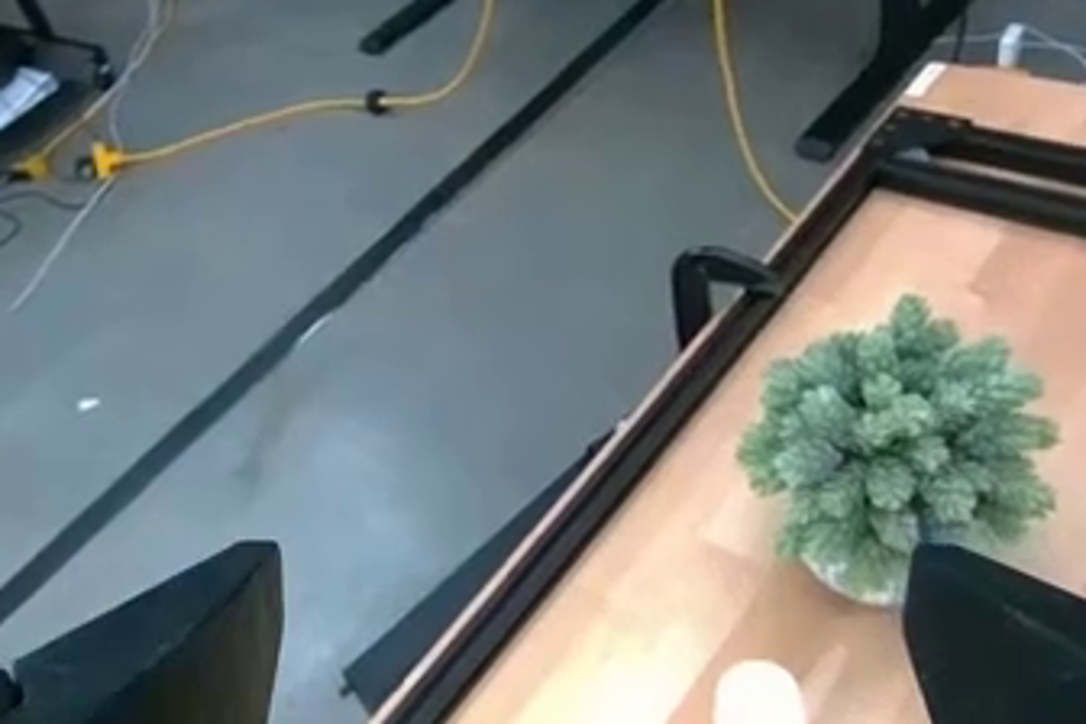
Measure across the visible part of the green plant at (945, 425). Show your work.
Real span: about 13.3 cm
Edges: (785, 506), (1039, 379)
Apparent span = sqrt((1039 - 785)^2 + (506 - 379)^2) = 284 px
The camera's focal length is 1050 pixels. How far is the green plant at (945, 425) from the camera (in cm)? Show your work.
Depth = focal length * real span / apparent span = 1050 * 13.3 / 284 = 49.2 cm
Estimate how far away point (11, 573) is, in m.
1.931
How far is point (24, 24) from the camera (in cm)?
351.4
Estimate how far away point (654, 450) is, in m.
0.668
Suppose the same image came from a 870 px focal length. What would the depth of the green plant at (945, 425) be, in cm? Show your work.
Depth = focal length * real span / apparent span = 870 * 13.3 / 284 = 40.7 cm
